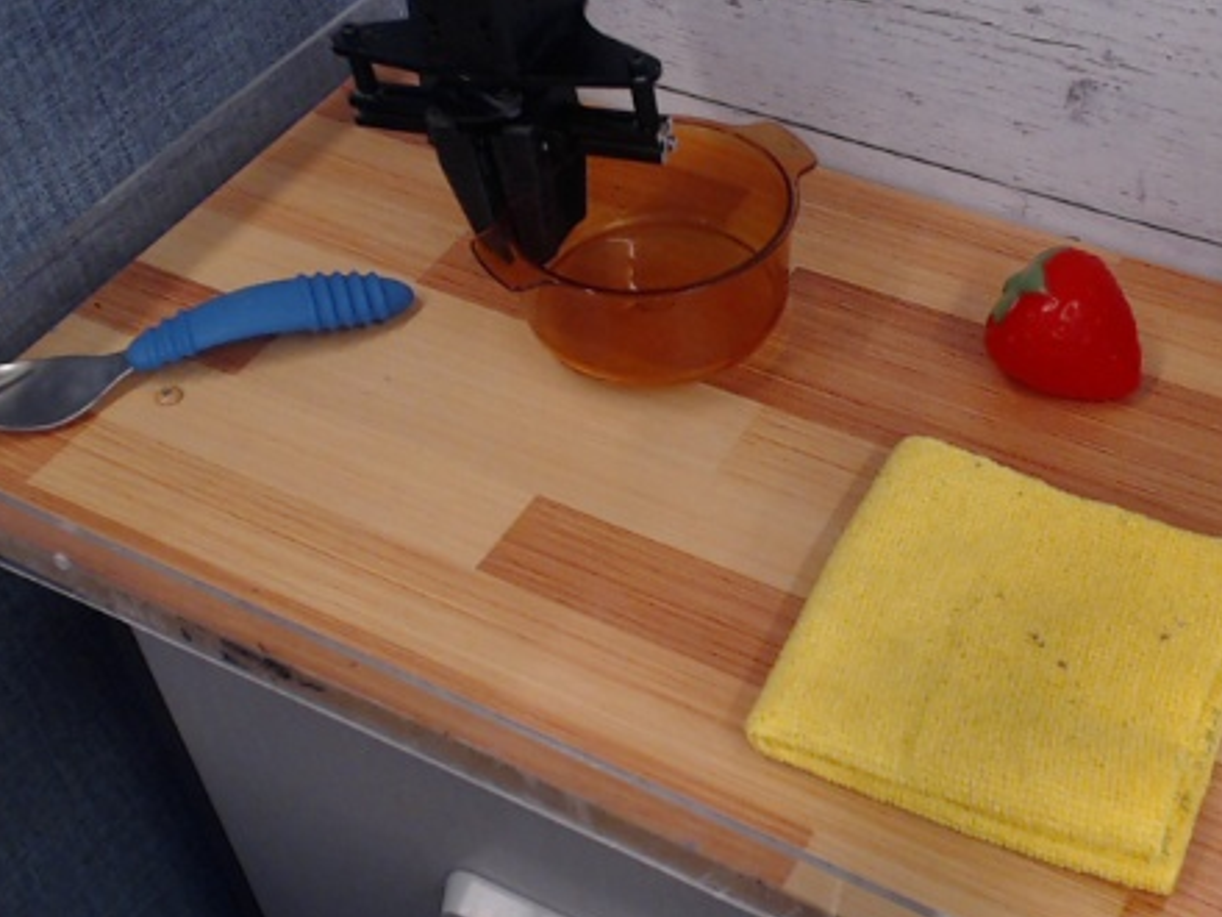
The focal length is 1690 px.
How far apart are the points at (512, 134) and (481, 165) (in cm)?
2.3
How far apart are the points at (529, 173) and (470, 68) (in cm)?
3.3
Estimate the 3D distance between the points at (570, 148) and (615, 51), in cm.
3.2
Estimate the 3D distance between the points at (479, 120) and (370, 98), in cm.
3.7
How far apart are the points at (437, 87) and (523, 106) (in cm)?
2.8
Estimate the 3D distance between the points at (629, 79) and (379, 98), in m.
0.087
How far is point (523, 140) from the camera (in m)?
0.470
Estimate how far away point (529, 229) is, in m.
0.495
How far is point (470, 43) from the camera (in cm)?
45.7
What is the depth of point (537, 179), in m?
0.478
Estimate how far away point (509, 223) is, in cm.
51.0
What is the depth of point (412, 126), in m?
0.496
